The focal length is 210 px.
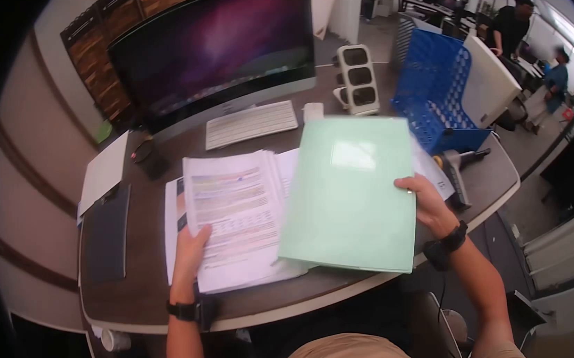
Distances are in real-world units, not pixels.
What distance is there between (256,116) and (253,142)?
3.56 inches

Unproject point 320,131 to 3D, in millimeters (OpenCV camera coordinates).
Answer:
(75, -108, 470)

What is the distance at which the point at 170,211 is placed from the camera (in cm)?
50.8

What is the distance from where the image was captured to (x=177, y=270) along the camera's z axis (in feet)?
1.15

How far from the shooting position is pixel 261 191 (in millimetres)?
480

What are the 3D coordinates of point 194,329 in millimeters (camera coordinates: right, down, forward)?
(-197, 291, 316)

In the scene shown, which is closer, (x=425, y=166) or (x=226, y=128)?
(x=425, y=166)

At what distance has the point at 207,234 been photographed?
41.8cm

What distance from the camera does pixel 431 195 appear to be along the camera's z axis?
12.53 inches

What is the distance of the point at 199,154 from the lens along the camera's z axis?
24.04 inches

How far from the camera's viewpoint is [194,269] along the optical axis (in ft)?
1.21

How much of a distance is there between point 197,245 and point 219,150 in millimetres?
319

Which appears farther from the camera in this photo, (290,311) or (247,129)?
(247,129)

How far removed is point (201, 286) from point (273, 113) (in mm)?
526

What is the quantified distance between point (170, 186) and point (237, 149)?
232 mm

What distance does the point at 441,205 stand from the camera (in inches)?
12.20

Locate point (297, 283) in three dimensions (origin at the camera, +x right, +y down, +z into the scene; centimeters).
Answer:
(1.7, 20.9, 38.9)

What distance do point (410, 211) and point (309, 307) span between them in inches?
10.90

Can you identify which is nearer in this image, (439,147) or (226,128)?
(439,147)

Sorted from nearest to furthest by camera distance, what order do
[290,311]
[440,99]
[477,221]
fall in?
[290,311] → [477,221] → [440,99]

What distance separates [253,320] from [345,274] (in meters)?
0.22

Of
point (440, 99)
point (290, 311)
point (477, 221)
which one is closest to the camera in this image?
point (290, 311)

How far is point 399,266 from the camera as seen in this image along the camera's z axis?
30.2 cm
